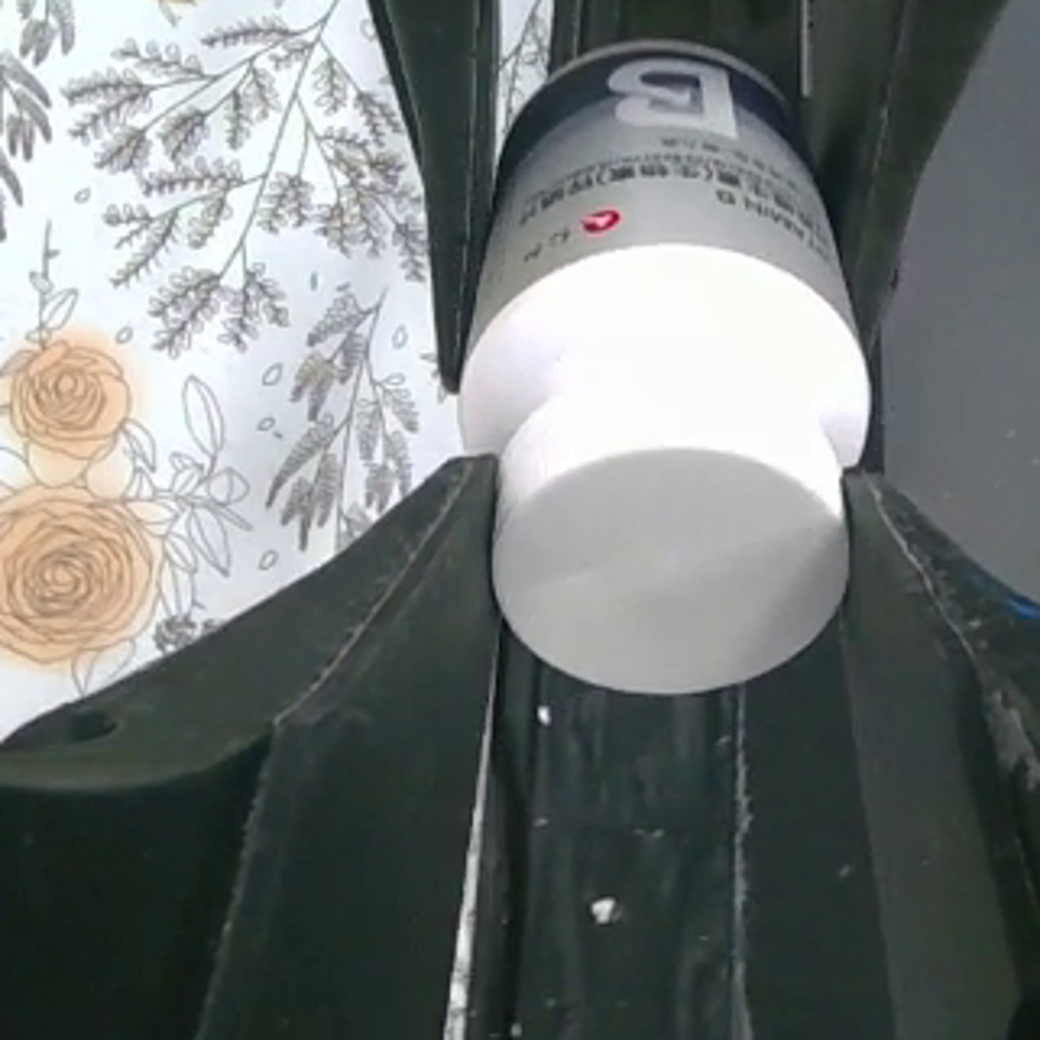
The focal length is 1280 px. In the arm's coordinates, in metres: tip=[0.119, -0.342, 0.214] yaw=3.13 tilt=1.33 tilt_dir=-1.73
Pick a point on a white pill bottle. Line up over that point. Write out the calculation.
White pill bottle: at (662, 364)
Where the gripper would land: (672, 498)
Error right in the image ≈ -0.011 m
Error up in the image ≈ 0.009 m
Image right, in the arm's axes = (cos(yaw), sin(yaw)) = (cos(3.13), sin(3.13)) = (-1.000, 0.012)
Image up, in the arm's axes = (-sin(yaw), cos(yaw)) = (-0.012, -1.000)
Move = error right × image right + error up × image up = -0.011 × (-1.000, 0.012) + 0.009 × (-0.012, -1.000) = (0.011, -0.009) m
New position = tip + move = (0.119, -0.342) + (0.011, -0.009) = (0.130, -0.351) m
Length of the move = √(0.011² + (-0.009)²) = 0.014 m
Lined up already (within 0.02 m)? 0.014 < 0.02, so yes
